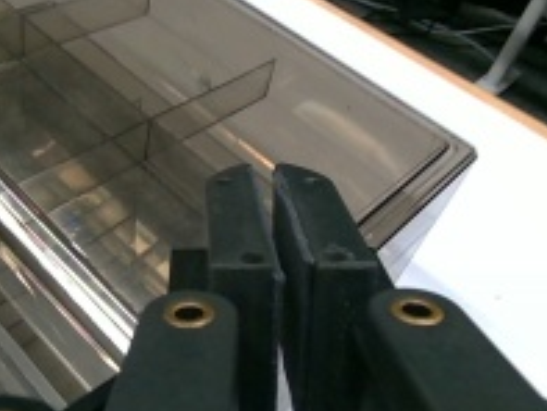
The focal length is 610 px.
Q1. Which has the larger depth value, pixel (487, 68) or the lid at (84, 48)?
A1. pixel (487, 68)

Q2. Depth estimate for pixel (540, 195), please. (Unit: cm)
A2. 36.3 cm

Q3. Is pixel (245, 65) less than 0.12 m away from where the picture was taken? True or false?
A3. false

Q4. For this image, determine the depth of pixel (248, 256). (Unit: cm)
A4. 8.1 cm

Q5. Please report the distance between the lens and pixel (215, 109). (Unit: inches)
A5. 8.6 in

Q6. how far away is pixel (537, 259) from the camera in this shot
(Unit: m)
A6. 0.326 m

